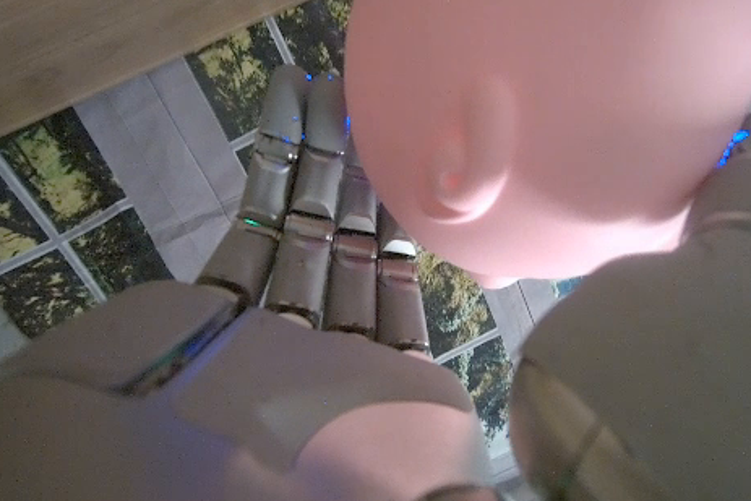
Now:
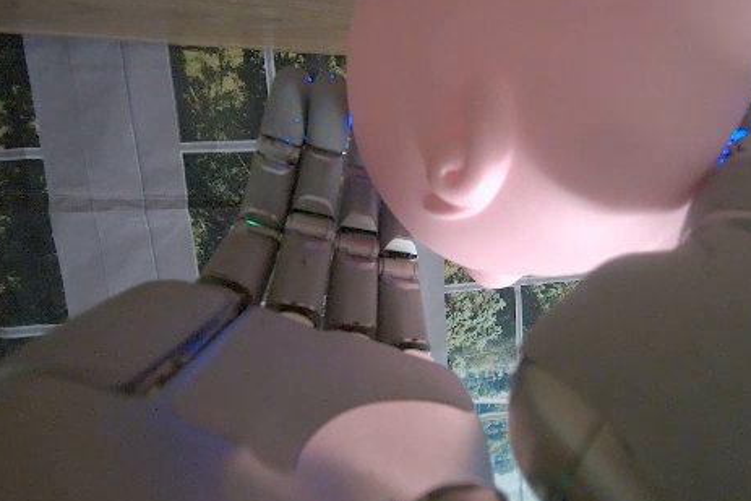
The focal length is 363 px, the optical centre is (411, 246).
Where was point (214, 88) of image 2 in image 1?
[237, 78]
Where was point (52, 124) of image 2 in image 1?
[127, 172]
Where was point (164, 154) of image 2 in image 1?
[221, 159]
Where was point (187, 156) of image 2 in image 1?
[240, 152]
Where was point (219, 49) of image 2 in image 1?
[227, 38]
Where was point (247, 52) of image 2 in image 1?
[251, 29]
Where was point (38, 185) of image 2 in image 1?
[138, 230]
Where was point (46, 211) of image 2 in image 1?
[153, 248]
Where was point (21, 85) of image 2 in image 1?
[91, 150]
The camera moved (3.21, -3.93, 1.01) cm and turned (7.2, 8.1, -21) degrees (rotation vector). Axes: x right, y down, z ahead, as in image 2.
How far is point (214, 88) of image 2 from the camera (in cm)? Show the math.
In image 1: (237, 78)
Lens distortion: small, but non-square pixels can throw off triangulation
Depth ≈ 44.3 cm
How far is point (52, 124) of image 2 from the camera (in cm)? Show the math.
In image 1: (127, 172)
Lens distortion: small, but non-square pixels can throw off triangulation
Depth ≈ 42.3 cm
